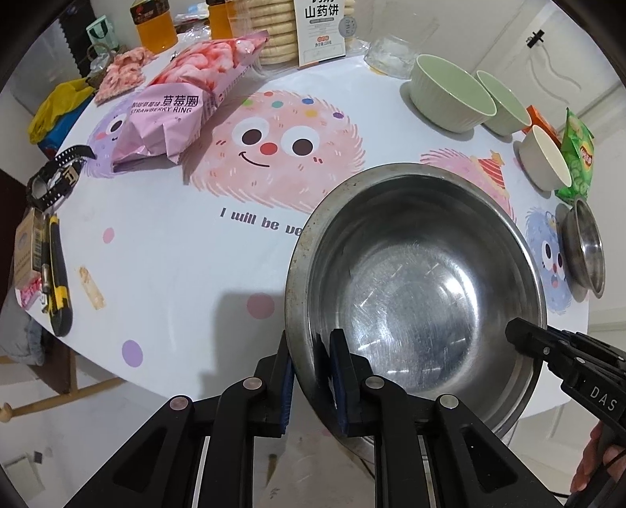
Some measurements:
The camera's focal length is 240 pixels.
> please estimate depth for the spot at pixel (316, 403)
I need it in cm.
Approximately 9.1 centimeters.
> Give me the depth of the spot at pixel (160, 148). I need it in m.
It's about 0.162 meters away.
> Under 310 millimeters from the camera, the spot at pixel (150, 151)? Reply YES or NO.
YES.
